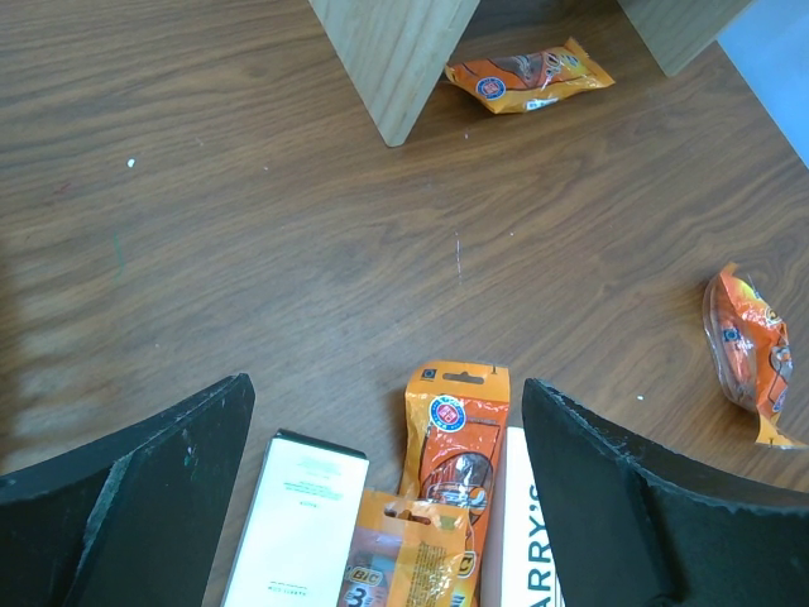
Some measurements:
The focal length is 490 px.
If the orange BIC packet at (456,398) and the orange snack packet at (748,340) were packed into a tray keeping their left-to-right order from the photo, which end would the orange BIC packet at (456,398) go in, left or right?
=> Left.
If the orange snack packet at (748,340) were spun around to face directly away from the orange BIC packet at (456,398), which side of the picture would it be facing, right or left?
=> Right.
